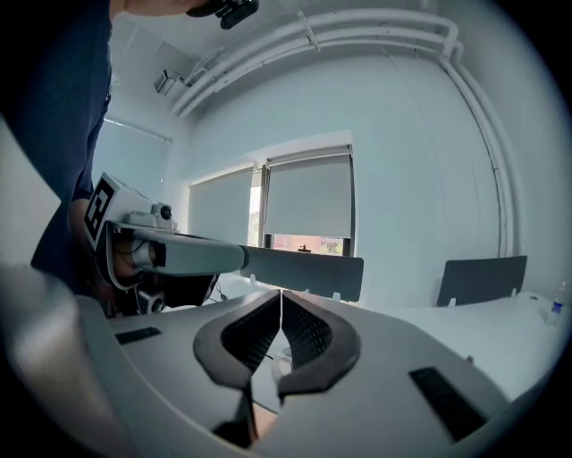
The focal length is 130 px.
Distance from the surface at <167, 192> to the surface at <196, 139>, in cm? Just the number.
85.0

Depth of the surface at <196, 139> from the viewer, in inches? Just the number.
60.4

